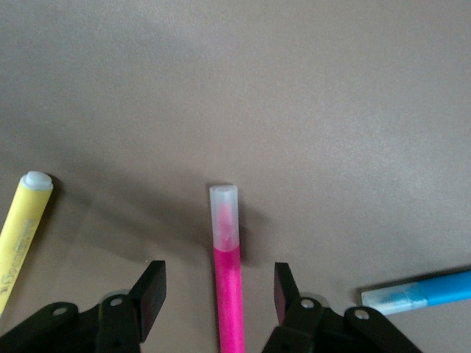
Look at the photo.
Is the blue marker at (449, 288)'s pixel column index in the image lower than the pink marker at (223, 195)'s? Answer: no
To slide the pink marker at (223, 195) away from the blue marker at (449, 288), which way should I push it, left or right, from the camera's view? Answer: left
